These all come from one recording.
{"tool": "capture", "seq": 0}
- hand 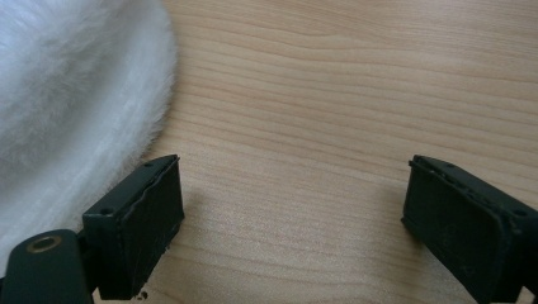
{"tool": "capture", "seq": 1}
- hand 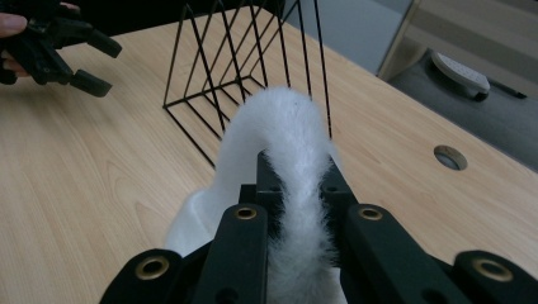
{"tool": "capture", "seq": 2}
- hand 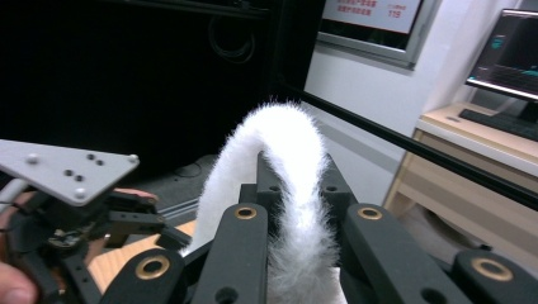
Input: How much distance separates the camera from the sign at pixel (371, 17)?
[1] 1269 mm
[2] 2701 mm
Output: 1
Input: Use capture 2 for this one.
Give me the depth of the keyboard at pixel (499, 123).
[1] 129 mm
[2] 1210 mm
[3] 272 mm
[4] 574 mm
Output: 2
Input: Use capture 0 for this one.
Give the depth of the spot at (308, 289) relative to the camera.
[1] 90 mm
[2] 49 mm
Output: 1
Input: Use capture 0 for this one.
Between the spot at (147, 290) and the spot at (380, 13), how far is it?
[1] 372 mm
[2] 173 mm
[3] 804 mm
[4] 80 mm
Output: 2
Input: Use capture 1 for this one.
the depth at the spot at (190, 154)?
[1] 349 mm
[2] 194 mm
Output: 1
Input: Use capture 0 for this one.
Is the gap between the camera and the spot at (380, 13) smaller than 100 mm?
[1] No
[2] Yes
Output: 1
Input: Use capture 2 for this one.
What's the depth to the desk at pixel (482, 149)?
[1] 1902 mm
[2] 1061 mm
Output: 2
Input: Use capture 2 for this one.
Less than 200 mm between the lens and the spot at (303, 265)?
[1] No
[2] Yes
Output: 2
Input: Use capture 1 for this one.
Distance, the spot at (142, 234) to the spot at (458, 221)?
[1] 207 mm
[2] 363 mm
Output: 2
